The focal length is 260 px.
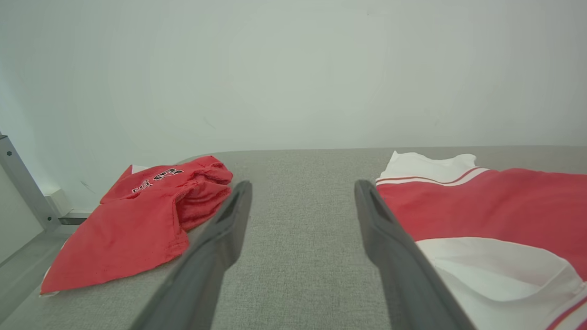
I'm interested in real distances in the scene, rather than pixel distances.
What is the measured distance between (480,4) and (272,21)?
0.441 m

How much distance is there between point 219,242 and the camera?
80mm

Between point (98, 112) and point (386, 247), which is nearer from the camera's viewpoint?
point (386, 247)

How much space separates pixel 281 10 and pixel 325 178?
1.337 ft

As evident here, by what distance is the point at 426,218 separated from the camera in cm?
28.6

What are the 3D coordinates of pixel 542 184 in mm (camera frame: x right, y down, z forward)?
(321, 24, 308)

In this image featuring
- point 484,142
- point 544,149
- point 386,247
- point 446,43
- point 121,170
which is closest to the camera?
point 386,247

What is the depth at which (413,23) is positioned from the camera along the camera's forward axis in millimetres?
553

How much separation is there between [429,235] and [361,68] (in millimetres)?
449

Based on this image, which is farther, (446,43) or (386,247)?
(446,43)

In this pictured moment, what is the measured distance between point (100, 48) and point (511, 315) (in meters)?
0.875

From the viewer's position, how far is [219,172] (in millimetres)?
353

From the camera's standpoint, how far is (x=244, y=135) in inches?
27.18

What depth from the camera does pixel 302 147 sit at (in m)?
0.690

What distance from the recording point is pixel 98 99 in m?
0.684

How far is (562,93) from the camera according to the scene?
0.571 metres

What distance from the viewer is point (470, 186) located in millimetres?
326

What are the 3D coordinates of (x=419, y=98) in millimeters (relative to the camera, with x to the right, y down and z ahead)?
(303, -160, 613)

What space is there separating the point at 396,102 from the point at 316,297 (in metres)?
0.536

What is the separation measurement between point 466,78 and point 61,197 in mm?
1218

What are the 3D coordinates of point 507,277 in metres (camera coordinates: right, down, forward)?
(0.177, 0.093, 0.195)

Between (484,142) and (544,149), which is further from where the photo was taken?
(484,142)

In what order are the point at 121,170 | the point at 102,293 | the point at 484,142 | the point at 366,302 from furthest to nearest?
1. the point at 121,170
2. the point at 484,142
3. the point at 102,293
4. the point at 366,302
